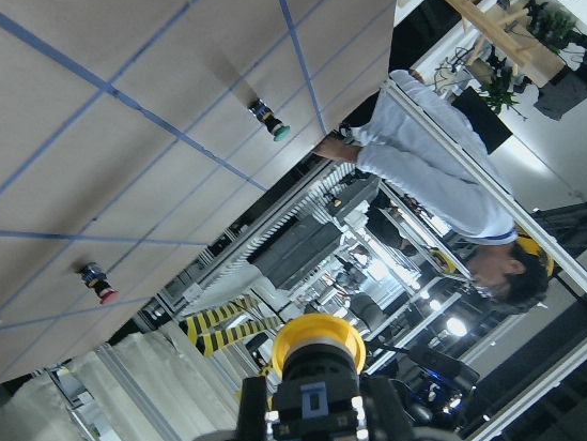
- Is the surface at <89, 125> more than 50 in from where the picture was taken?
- Nope
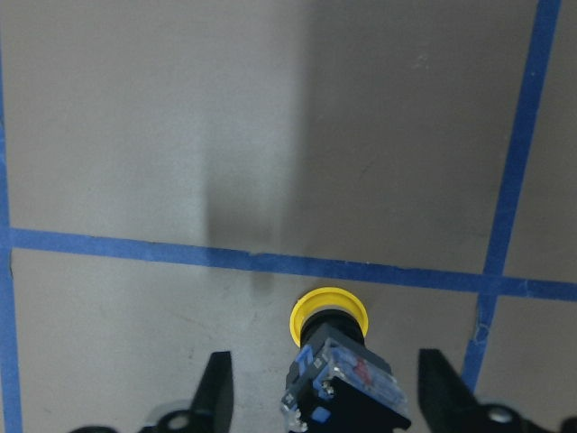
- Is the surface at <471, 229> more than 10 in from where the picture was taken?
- Nope
